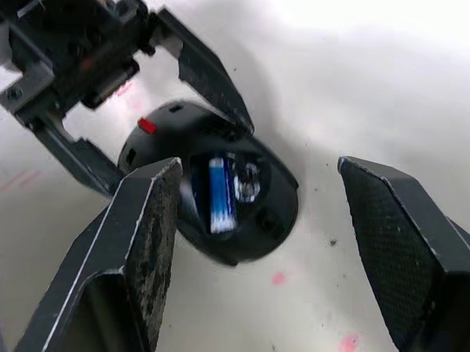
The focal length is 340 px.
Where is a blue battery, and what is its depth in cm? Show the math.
Location: (223, 221)
Endpoints: (221, 157), (223, 231)
Apparent span = sqrt((223 - 221)^2 + (231 - 157)^2) = 74 px
Actual span ≈ 3.3 cm
Distance = focal length * actual span / apparent span = 340 * 3.3 / 74 = 15.2 cm
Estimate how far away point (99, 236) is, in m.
0.063
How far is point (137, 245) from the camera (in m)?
0.063
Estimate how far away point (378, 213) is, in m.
0.077
